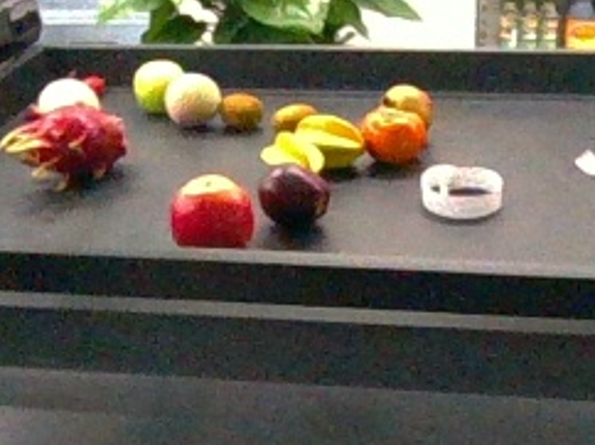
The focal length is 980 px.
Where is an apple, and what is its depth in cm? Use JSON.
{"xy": [212, 212], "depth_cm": 107.3}
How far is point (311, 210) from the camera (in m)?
1.151
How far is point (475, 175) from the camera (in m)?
1.220
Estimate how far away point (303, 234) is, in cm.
114.4
